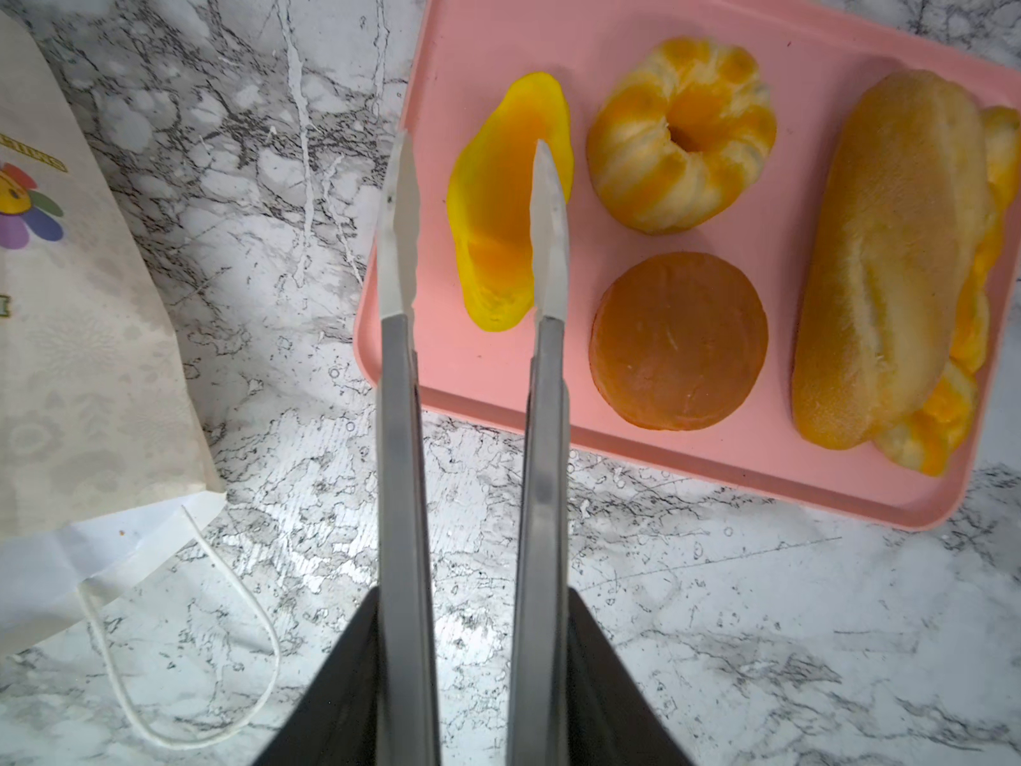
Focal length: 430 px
Suppose a caption reads 'the round brown bun appears on the right side of the long loaf'. Is the caption in error?
yes
In this photo, which edge of the long loaf faces toward the round brown bun: left or right?
left
Does moving the pink tray at (743, 465) to the image centre require increasing its x-coordinate?
no
